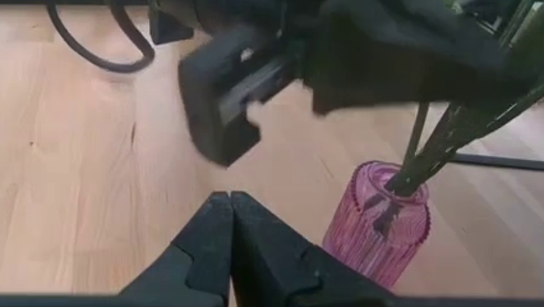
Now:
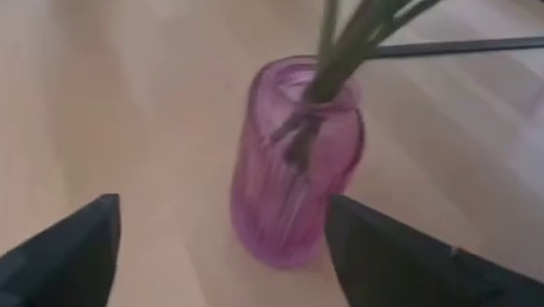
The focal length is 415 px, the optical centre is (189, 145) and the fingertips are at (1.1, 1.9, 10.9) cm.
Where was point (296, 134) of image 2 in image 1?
[382, 211]
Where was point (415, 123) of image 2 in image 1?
[472, 220]
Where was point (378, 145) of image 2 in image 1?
[439, 232]
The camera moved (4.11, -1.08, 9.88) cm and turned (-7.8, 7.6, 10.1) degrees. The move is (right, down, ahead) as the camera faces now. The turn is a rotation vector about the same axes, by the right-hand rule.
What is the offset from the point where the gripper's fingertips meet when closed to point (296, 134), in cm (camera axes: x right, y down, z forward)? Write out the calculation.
Same point in image 1: (382, 211)
Lens distortion: small, but there's too little parallax to triangulate reliably
Estimated depth ≈ 14.6 cm
Right of the camera = (x − centre x) × depth / focal length = (296 − 189) × 14.6 / 415 = 3.8 cm
Down from the camera = (y − centre y) × depth / focal length = (134 − 145) × 14.6 / 415 = -0.4 cm
Offset = (right, down, depth) − fingertips = (3.8, -0.4, 14.6) − (1.1, 1.9, 10.9) = (2.7, -2.3, 3.7) cm
Between the fingers? no
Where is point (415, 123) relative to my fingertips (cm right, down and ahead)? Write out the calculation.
Same point in image 1: (472, 220)
Lens distortion: small, but there's too little parallax to triangulate reliably
Estimated depth ≈ 25.6 cm
Right of the camera ≈ 14.1 cm
Down from the camera ≈ -1.4 cm
Offset = (right, down, depth) − fingertips = (14.1, -1.4, 25.6) − (1.1, 1.9, 10.9) = (13.0, -3.3, 14.7) cm
Between the fingers? no
